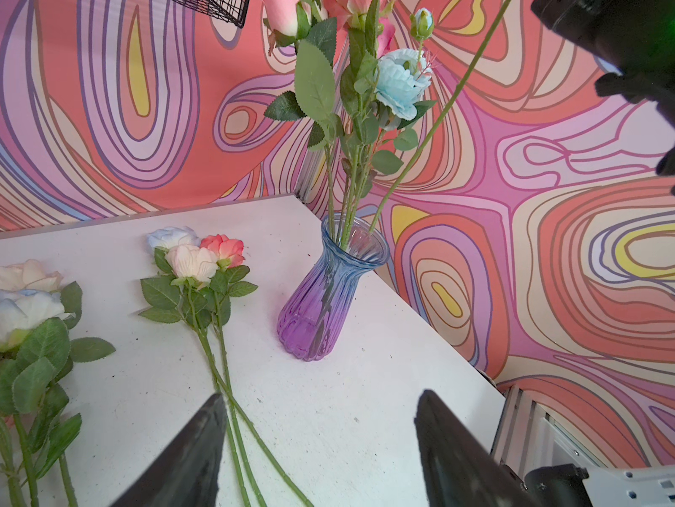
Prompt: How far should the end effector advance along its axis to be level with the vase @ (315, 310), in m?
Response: approx. 0.271 m

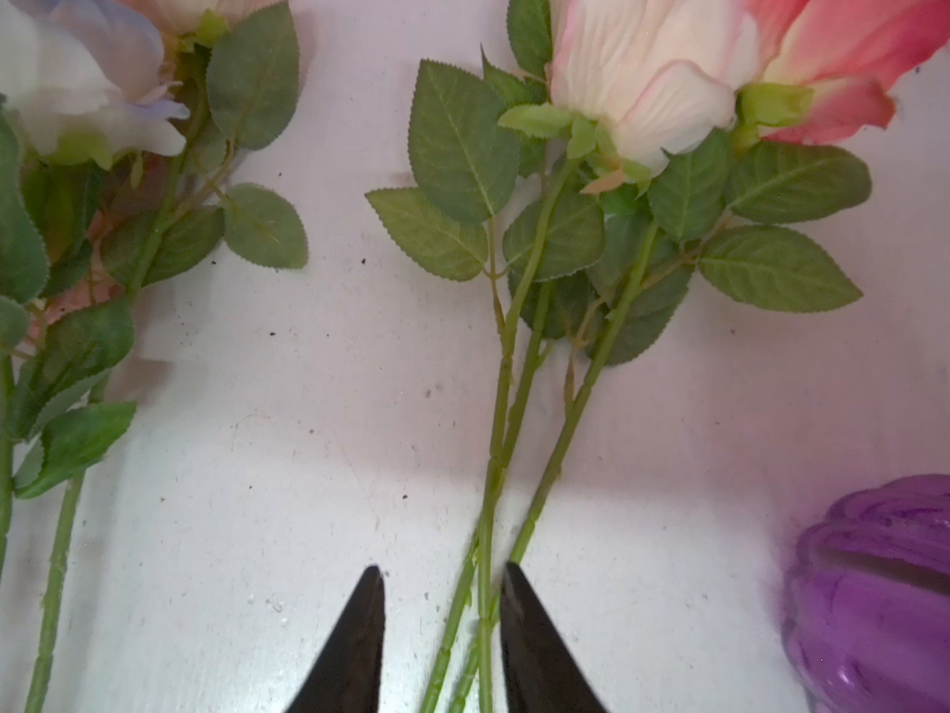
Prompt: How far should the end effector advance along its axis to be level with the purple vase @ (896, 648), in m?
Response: approx. 0.006 m

